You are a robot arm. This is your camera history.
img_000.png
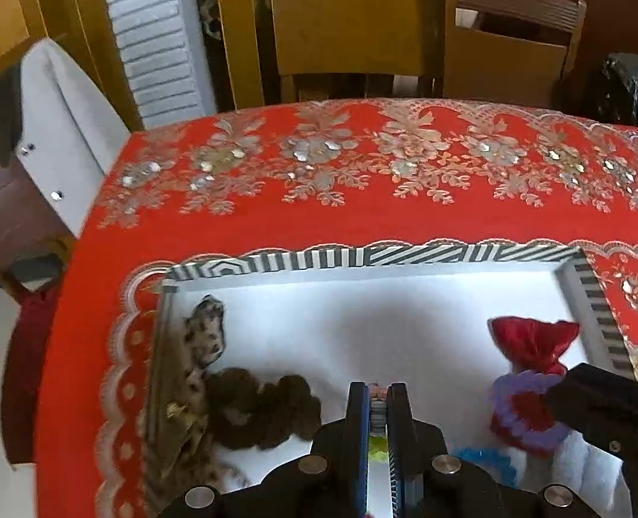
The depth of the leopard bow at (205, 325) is 20cm.
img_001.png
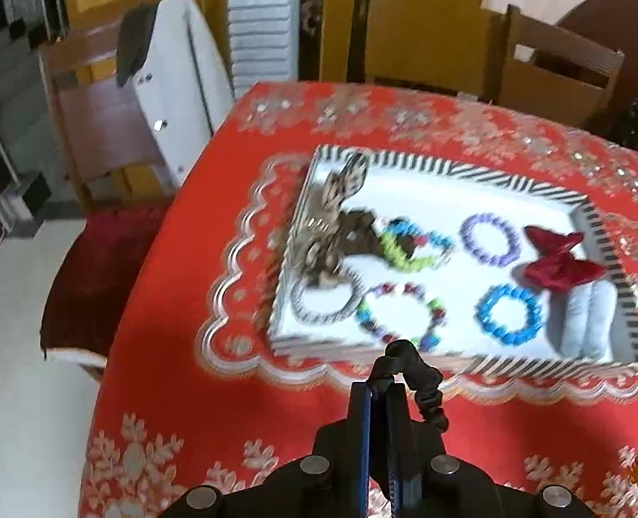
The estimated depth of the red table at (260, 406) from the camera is 24cm.
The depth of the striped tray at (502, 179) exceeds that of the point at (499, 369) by 13cm.
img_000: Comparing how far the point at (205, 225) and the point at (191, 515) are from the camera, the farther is the point at (205, 225).
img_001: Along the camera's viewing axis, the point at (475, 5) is 72cm out.
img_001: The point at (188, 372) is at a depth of 26cm.
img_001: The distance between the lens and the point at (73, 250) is 79cm.
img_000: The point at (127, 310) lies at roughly 28cm from the camera.
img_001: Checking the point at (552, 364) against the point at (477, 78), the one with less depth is the point at (552, 364).
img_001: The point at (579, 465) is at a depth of 20cm.
